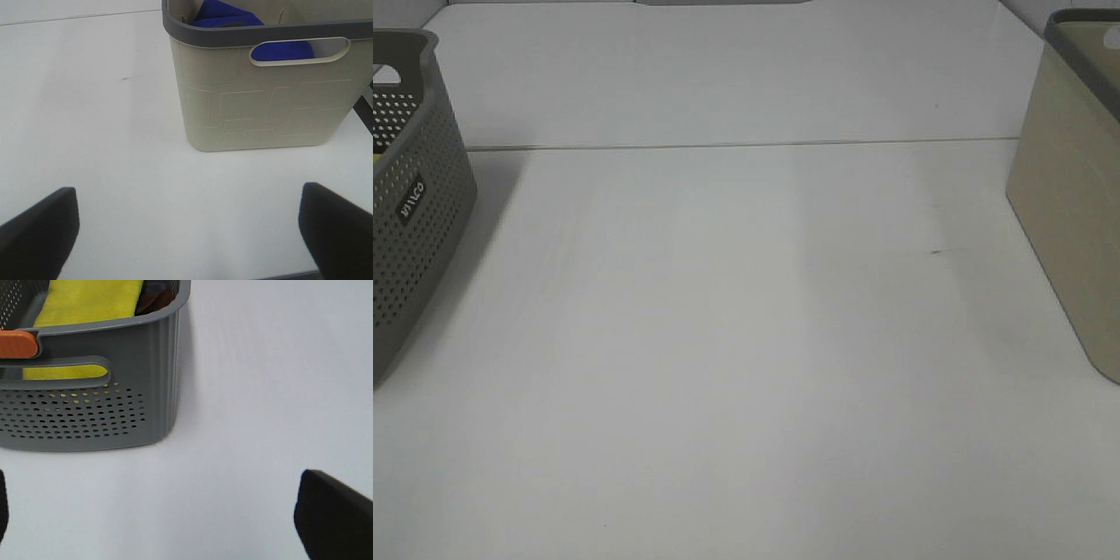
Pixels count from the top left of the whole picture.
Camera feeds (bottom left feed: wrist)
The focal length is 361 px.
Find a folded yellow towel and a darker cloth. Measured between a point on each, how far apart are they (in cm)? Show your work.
Folded yellow towel: at (92, 288), depth: about 52.3 cm
Darker cloth: at (156, 297), depth: about 52.3 cm
Gap in the image plane: about 9.3 cm
Depth gap = 52.3 - 52.3 = 0.0 cm
Straight-line distance = sqrt(gap in the image plane^2 + depth gap^2) = sqrt(9.3^2 + 0.0^2) = 9.3 cm
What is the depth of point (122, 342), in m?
0.267
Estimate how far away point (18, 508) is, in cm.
37.0
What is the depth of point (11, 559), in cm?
33.9
